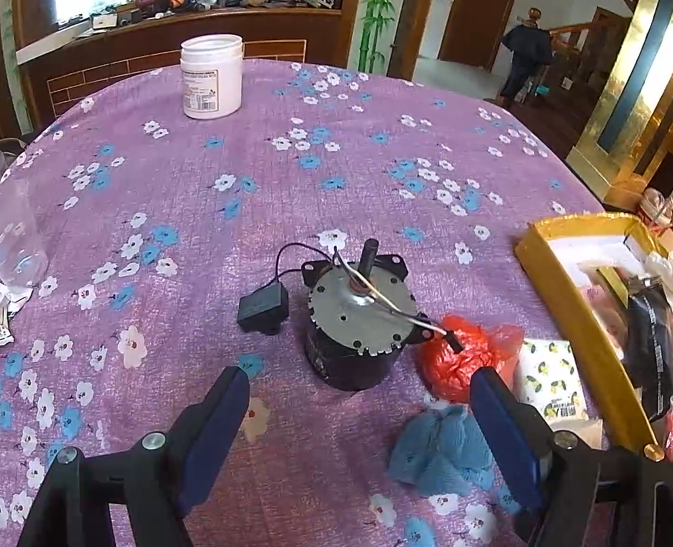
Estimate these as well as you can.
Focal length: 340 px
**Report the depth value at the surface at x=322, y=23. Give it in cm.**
~88.4 cm.

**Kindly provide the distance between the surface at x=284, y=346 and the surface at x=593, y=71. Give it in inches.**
~153.5 in.

